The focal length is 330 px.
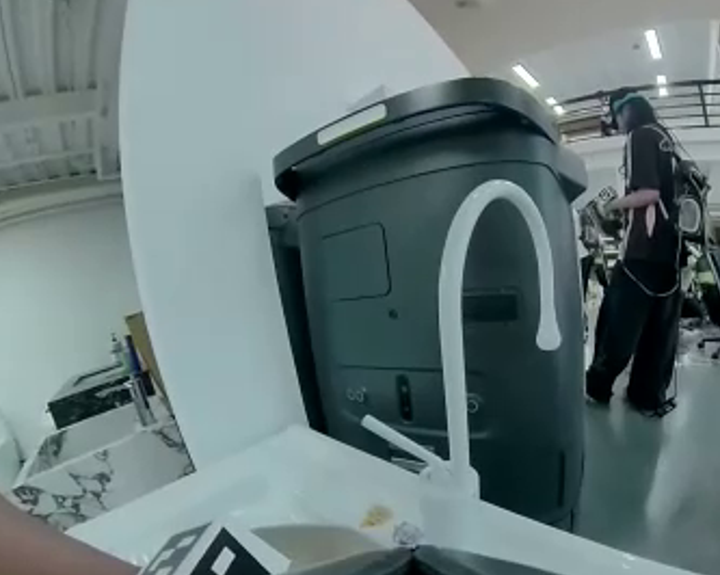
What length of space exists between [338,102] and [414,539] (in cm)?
197.5

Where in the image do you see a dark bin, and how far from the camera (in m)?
[424,266], 0.504 m

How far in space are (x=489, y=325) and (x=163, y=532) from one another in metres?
0.58

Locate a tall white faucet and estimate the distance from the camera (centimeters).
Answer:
(455, 331), 20.6 centimeters

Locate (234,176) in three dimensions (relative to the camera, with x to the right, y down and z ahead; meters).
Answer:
(-0.230, -0.210, 0.617)

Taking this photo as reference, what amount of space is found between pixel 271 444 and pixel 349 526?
0.937 feet

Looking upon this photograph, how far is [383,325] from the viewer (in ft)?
1.82

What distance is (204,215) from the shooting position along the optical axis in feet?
1.91

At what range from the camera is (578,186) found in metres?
0.47

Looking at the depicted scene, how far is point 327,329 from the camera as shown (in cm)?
64.0

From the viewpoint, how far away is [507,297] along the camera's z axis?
44.3 cm

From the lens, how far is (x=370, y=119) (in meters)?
0.46

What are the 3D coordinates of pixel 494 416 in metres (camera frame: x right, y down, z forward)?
(0.212, 0.197, 0.456)

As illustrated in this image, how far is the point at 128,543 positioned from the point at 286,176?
63.9 centimetres

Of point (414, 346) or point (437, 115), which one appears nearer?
point (437, 115)

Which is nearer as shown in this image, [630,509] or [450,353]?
[450,353]

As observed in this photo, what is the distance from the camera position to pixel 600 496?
2.686 feet

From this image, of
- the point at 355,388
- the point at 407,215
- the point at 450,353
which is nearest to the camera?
the point at 450,353

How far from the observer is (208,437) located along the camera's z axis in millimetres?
577
